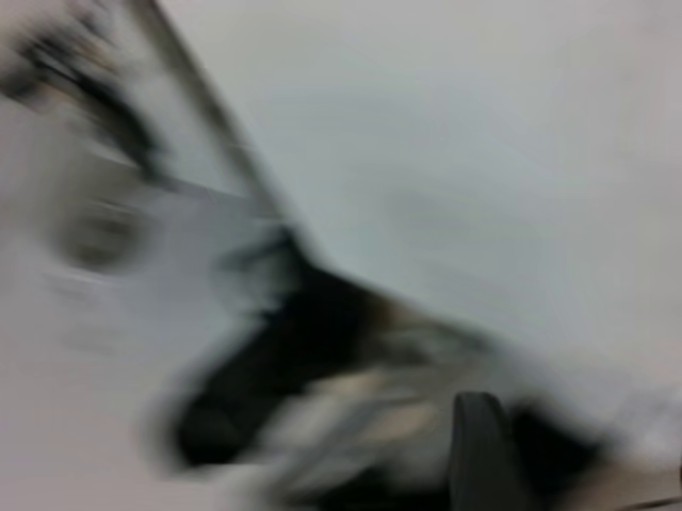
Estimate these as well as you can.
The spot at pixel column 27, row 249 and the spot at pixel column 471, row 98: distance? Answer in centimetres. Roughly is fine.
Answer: about 256 cm
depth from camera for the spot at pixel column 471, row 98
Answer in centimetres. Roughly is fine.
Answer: about 39 cm
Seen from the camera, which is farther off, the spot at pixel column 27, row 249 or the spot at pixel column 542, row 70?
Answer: the spot at pixel column 27, row 249
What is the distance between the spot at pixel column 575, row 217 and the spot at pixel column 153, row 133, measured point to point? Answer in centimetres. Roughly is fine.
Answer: about 128 cm
